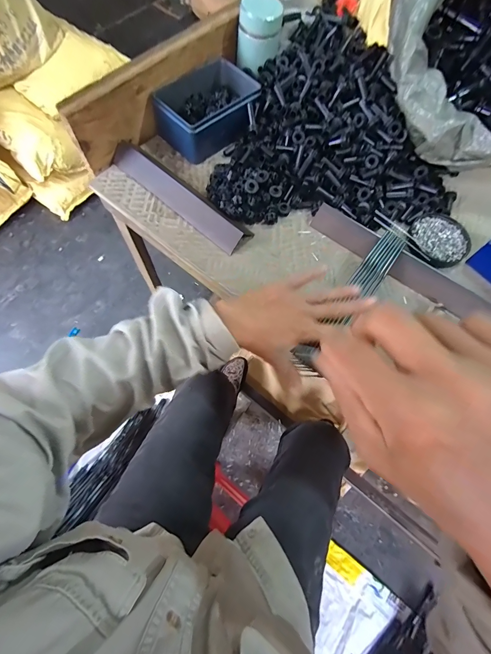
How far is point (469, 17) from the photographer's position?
0.488m

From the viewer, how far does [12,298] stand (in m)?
1.334

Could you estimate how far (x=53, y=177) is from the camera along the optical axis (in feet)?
4.541

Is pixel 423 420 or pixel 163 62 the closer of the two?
pixel 423 420

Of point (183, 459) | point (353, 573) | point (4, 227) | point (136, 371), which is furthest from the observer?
point (4, 227)

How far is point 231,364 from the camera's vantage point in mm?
1026

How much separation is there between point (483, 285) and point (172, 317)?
0.447 m

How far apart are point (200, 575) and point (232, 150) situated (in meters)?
0.555

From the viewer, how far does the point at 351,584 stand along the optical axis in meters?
0.960

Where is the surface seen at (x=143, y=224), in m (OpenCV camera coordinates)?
(-0.145, -0.145, 0.454)

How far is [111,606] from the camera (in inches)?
8.05

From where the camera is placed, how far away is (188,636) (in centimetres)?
23.0

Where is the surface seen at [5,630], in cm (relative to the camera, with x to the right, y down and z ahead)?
(-12.8, 16.3, 16.9)

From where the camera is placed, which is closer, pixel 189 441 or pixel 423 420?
pixel 423 420

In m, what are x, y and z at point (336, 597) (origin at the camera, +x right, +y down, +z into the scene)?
(0.273, 0.809, 0.939)

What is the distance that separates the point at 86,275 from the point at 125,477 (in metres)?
1.063

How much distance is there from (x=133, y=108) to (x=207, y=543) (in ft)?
2.019

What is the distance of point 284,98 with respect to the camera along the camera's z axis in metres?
0.490

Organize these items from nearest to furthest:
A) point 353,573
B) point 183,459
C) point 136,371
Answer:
point 136,371 → point 183,459 → point 353,573

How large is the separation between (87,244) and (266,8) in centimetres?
123.1

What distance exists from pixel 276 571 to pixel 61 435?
377mm

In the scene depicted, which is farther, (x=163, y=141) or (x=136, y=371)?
(x=163, y=141)

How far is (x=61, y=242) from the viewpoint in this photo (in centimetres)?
144.7
